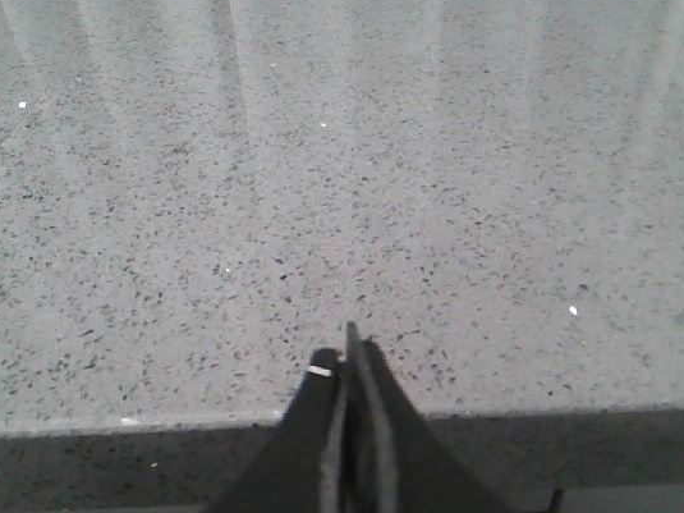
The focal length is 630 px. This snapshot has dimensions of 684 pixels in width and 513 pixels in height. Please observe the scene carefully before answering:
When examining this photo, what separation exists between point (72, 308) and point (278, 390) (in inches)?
3.02

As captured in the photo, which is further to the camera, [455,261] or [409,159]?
[409,159]

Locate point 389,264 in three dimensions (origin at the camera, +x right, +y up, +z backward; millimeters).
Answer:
(16, -3, -216)

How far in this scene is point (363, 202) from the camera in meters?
0.245

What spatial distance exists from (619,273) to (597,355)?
3.9 centimetres

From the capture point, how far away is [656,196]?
0.243 metres

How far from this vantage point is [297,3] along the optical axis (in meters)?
0.441

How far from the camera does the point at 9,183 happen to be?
262 mm

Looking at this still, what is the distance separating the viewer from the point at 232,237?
0.230 m

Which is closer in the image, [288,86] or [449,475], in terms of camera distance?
[449,475]

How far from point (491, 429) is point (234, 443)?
0.225 ft

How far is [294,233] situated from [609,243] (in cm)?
11.1

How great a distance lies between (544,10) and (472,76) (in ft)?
0.389

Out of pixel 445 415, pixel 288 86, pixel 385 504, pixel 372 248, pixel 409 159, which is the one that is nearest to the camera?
pixel 385 504

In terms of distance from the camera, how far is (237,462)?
17.5cm

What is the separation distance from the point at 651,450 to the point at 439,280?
0.249 ft

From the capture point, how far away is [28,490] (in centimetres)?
17.9

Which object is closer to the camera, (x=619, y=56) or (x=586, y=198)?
(x=586, y=198)

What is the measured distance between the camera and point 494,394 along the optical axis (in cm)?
17.4

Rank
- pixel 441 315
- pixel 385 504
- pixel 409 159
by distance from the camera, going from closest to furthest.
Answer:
1. pixel 385 504
2. pixel 441 315
3. pixel 409 159

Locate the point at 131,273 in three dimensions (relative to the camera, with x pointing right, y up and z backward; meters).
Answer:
(-0.072, -0.006, -0.217)

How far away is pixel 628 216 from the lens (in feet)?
0.765

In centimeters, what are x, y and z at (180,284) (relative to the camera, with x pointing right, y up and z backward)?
(-5.4, -0.9, -21.1)
